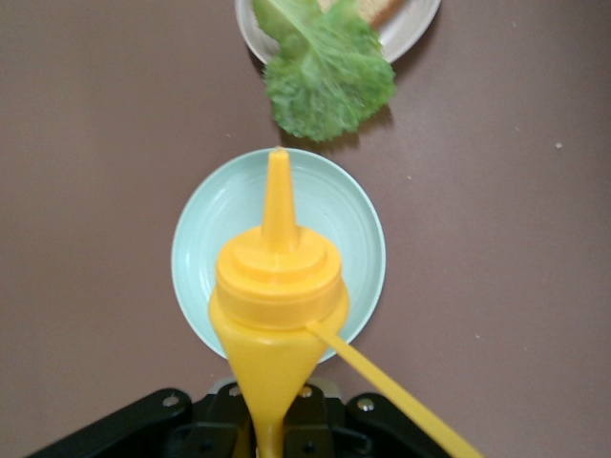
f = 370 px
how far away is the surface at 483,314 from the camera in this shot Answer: 308 mm.
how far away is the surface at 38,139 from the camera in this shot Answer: 440 mm.
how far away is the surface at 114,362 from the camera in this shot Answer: 380 mm.
